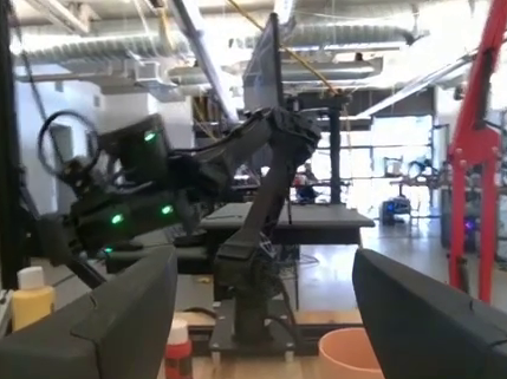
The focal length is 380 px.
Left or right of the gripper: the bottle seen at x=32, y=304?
left
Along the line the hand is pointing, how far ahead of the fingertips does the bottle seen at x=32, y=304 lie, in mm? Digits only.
296
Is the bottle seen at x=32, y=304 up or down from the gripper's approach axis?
down
